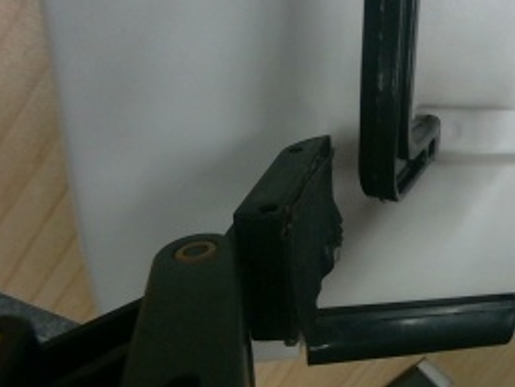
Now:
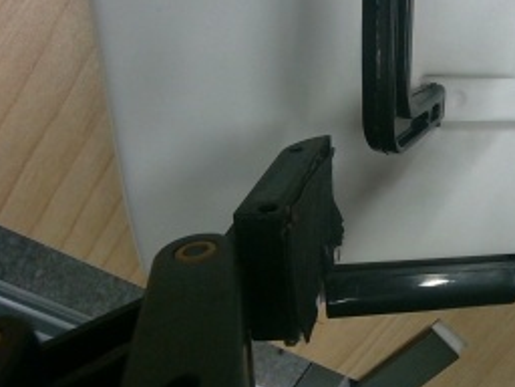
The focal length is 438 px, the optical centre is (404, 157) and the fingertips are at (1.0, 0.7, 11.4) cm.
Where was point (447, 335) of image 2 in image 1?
[433, 373]
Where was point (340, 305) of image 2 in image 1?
[325, 349]
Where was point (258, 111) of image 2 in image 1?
[238, 124]
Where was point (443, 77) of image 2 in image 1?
[439, 109]
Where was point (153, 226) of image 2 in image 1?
[111, 262]
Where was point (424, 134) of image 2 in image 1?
[421, 173]
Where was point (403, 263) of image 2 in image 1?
[393, 305]
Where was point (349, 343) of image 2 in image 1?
[328, 386]
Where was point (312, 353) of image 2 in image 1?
out of view
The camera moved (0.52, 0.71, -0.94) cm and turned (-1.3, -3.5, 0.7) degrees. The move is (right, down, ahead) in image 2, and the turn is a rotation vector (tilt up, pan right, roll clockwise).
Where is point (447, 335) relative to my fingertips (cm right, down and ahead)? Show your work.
Match in image 1: (433, 373)
Lens distortion: small
Corrected for the turn = (433, 373) rotated by (1.3, 3.5, -0.7) degrees = (462, 362)
Shift in y = 362 - 335 = 27 px
Pixels from centre = 362 - 157 = 205 px
Depth = (focal length · move down - pixels from centre · move ahead) / shift = (438 · 0.71 - 205 · (-0.94)) / 27 = (310.98 - (-192.7)) / 27 = 503.68 / 27 = 18.7 cm
Right of the camera = (x - centre x) · depth / focal length = (447 - 404) · 18.7 / 438 = 1.8 cm
Down from the camera = (y - centre y) · depth / focal length = (335 - 157) · 18.7 / 438 = 7.6 cm
Offset = (right, down, depth) - fingertips = (1.8, 7.6, 18.7) - (1.0, 0.7, 11.4) = (0.8, 6.9, 7.3) cm
Between the fingers? no
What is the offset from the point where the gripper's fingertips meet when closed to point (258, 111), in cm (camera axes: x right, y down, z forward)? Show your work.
Match in image 1: (238, 124)
Lens distortion: small
Corrected for the turn = (238, 124) rotated by (1.3, 3.5, -0.7) degrees = (267, 117)
Shift in x = 267 - 258 = 9 px, too small to triangulate
Depth ≈ 12.0 cm
Right of the camera = (x - centre x) · depth / focal length = (258 - 404) · 12.0 / 438 = -4.0 cm
Down from the camera = (y - centre y) · depth / focal length = (111 - 157) · 12.0 / 438 = -1.3 cm
Offset = (right, down, depth) - fingertips = (-4.0, -1.3, 12.0) - (1.0, 0.7, 11.4) = (-5.0, -2.0, 0.6) cm
Between the fingers? maybe
